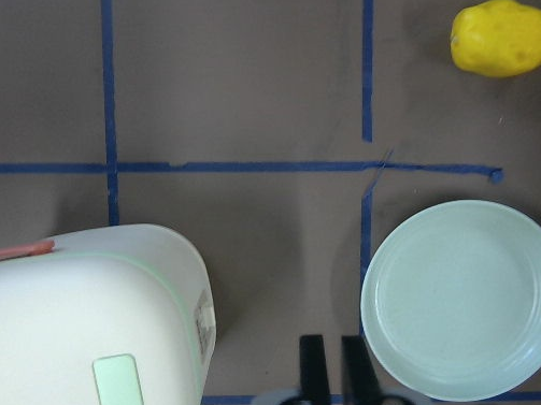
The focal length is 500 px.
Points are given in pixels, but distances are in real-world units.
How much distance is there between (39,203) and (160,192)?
11.7cm

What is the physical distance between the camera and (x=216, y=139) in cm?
47.8

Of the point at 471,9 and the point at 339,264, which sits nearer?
the point at 471,9

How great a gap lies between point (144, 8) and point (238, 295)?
0.29 m

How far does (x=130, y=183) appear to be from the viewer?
1.596 feet

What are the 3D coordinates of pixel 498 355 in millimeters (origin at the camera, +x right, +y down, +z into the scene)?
(225, 151, 489)

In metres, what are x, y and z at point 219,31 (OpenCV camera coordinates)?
(-0.047, -0.160, 0.464)

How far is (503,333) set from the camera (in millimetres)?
487

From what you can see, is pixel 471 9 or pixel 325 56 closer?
pixel 471 9

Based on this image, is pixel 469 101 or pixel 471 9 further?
pixel 469 101

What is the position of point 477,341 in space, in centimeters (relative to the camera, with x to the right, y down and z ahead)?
(20.4, 13.7, 48.9)

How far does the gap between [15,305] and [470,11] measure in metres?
0.41

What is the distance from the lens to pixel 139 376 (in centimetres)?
31.7

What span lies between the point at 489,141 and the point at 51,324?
15.82 inches

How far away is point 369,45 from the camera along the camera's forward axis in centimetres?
46.2

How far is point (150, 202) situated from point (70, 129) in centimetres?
10.1

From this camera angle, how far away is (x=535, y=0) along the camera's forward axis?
17.79 inches

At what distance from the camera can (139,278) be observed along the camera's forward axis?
32.6cm

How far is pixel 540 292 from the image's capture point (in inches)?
18.81

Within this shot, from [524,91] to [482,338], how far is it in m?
0.24

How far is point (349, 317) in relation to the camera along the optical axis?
49.9 centimetres
